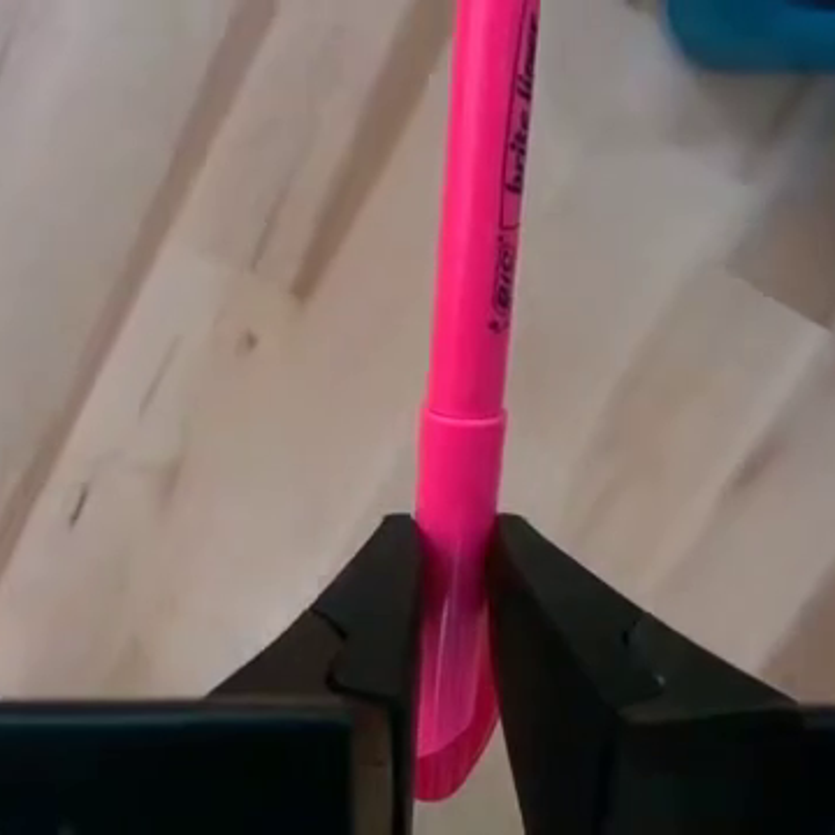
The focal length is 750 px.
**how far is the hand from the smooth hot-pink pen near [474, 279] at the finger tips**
4.1 cm

